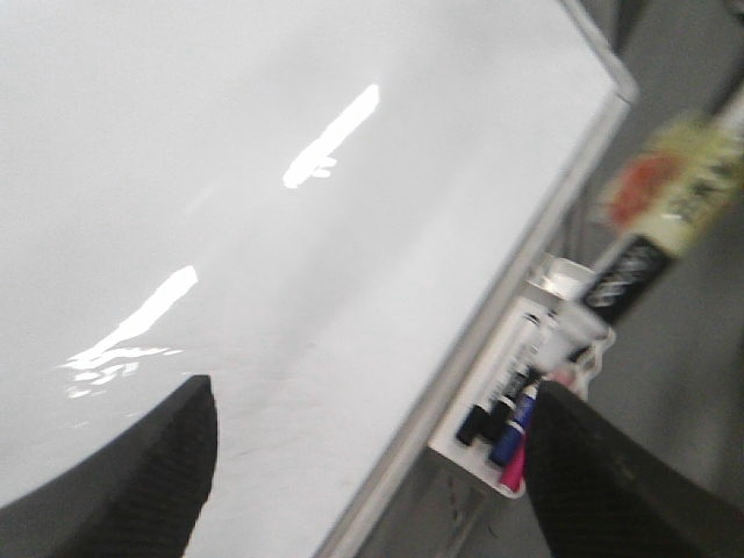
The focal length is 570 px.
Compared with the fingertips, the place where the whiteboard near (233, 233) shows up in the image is higher.
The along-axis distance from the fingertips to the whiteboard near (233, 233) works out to 6.8in.
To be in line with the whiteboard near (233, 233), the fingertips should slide 2.6in left.
